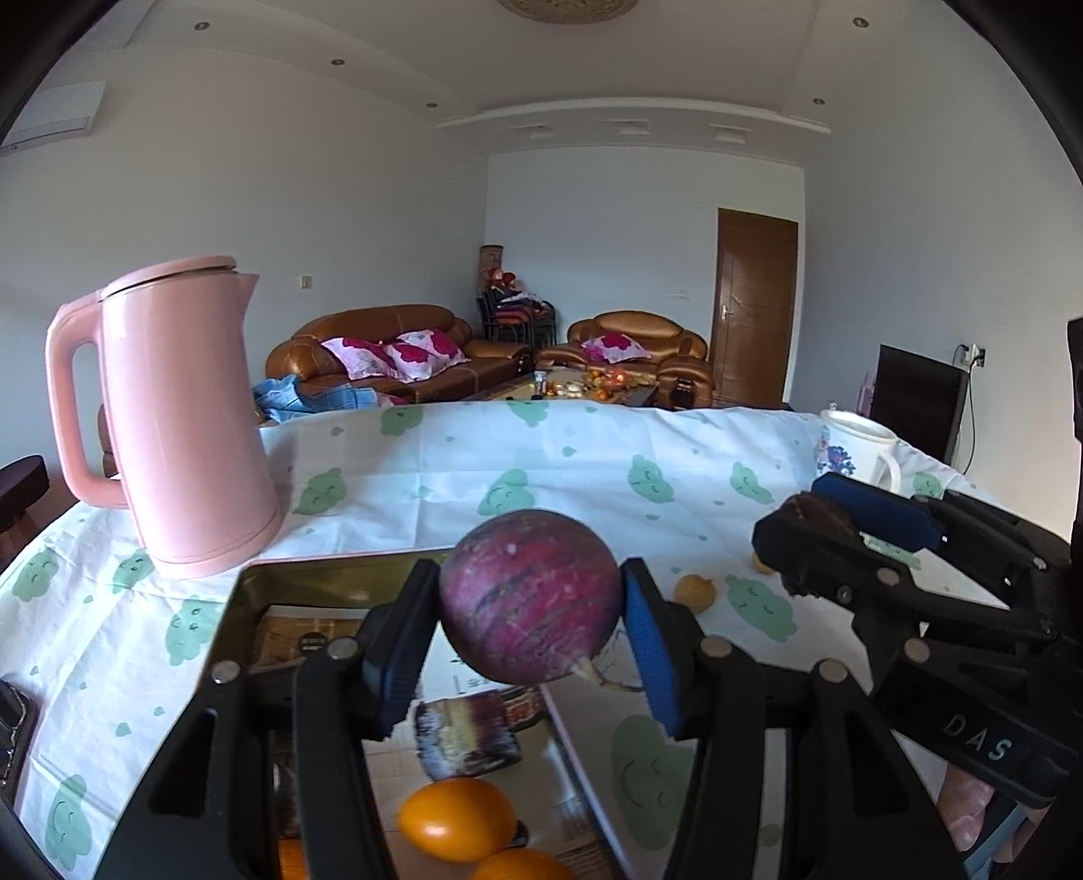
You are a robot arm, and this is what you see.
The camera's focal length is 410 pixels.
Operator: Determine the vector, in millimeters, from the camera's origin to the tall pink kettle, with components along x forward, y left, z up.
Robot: (210, 238, 29)
